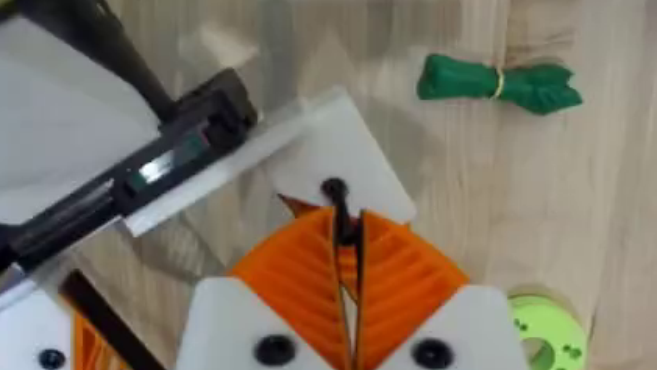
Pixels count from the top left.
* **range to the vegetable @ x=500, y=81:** 35.9 centimetres.
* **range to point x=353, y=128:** 19.9 centimetres.
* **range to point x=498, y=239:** 41.5 centimetres.
